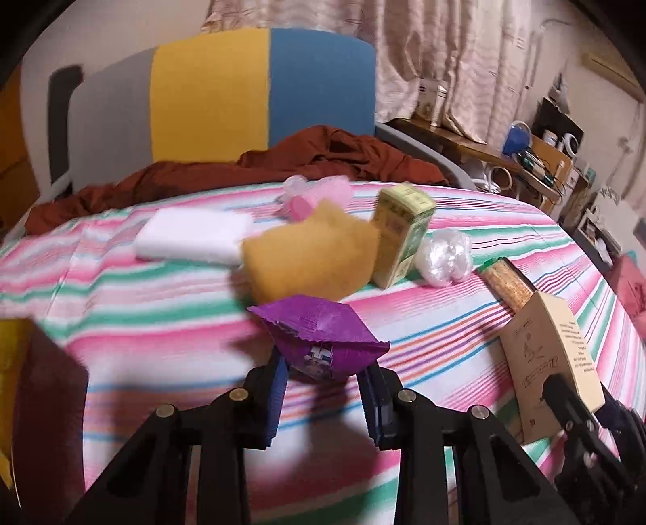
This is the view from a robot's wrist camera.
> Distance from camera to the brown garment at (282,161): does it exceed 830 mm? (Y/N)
N
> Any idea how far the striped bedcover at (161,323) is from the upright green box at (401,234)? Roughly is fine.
Around 165 mm
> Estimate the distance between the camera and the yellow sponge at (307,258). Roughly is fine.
Around 135 mm
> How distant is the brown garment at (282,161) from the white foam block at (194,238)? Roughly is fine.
Around 268 mm
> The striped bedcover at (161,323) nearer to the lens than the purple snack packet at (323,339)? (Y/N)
N
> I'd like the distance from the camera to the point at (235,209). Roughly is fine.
Around 239 mm
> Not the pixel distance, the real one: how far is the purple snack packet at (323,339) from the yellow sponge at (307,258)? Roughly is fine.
Around 59 mm
